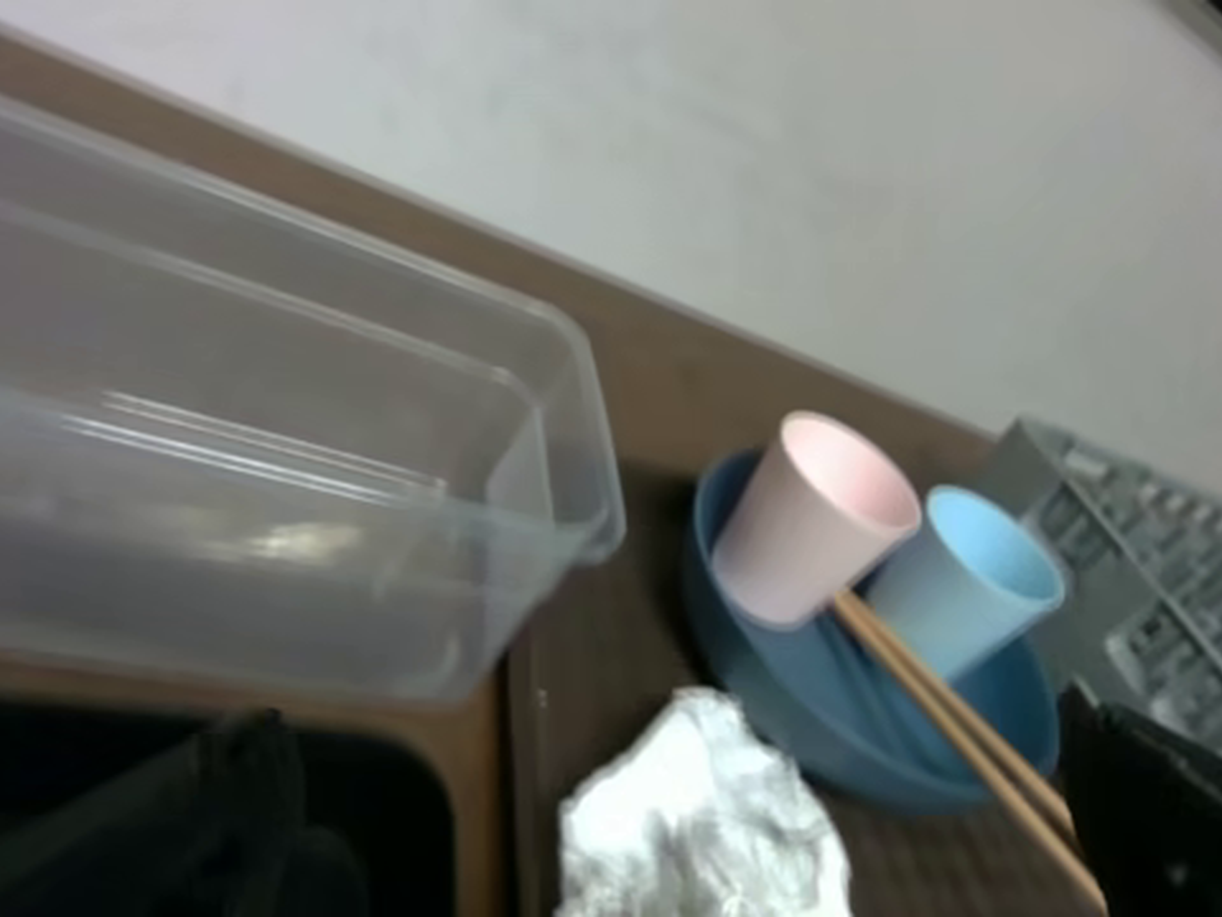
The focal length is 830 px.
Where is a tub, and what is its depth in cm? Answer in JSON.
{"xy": [215, 459], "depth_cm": 19.2}
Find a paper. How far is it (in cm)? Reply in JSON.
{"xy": [698, 816], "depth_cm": 27.6}
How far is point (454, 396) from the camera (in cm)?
33.6
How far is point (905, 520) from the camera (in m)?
0.376
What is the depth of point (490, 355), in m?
0.328
